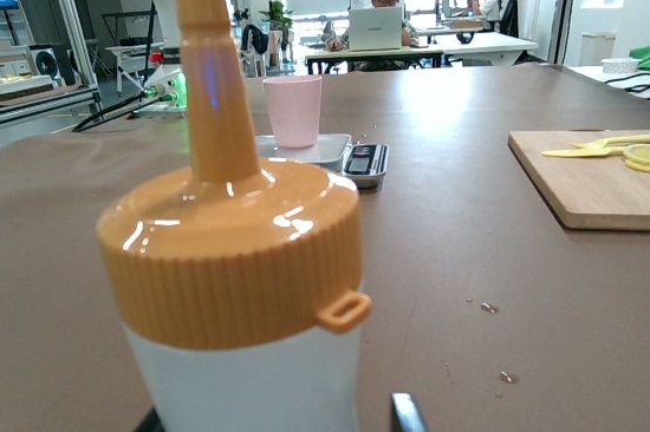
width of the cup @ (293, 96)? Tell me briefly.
The width across the cup @ (293, 96) works out to 6.4 centimeters.
